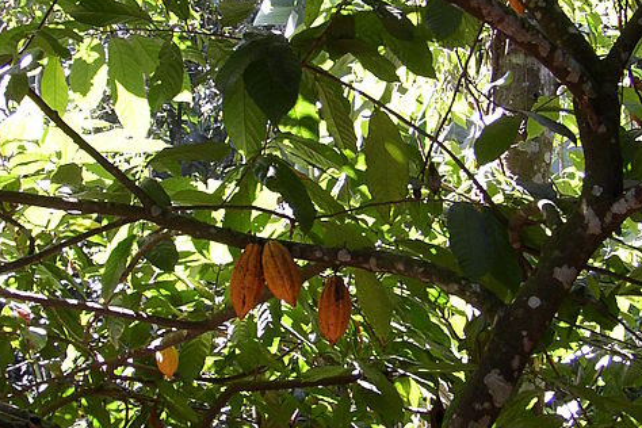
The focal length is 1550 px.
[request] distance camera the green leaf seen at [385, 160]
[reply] Around 3.10 metres.
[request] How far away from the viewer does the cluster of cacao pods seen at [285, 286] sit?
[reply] Around 2.93 metres.
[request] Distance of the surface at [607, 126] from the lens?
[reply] Around 3.00 metres.
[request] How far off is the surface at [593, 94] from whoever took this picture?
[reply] Around 3.00 metres.
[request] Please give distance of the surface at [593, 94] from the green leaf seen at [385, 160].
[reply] Around 0.43 metres.
